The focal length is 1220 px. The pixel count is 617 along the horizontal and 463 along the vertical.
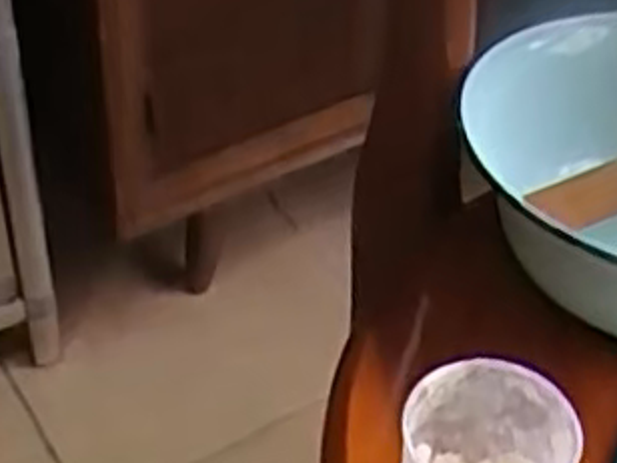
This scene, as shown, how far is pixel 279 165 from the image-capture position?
1017 millimetres

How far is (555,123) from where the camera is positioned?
1.991ft

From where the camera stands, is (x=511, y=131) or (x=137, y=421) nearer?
(x=511, y=131)

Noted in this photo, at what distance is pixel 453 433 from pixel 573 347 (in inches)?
4.77

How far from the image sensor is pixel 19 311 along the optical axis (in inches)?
39.27

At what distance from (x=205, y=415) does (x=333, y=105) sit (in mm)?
277

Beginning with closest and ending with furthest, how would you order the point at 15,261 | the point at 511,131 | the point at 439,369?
the point at 439,369 < the point at 511,131 < the point at 15,261

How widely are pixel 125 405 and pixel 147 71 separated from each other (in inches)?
11.07

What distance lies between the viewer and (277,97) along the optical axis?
1.00 meters

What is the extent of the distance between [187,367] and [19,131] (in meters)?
0.27

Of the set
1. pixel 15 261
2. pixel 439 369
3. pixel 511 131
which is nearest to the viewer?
pixel 439 369

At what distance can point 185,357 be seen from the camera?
3.479 feet

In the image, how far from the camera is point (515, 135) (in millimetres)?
602

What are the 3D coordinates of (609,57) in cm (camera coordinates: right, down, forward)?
(15.2, -8.8, 60.7)

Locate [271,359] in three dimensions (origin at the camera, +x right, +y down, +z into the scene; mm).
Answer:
(-31, 108, 1035)

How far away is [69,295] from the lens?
1.10 meters

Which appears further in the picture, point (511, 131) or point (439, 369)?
point (511, 131)

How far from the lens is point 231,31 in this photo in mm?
986

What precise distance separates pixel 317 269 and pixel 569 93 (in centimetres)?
52.0

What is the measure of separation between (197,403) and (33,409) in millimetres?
132

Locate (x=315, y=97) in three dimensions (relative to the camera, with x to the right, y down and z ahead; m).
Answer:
(0.006, -0.112, 1.012)

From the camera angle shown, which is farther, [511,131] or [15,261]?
[15,261]

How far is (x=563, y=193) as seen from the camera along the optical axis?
1.889ft
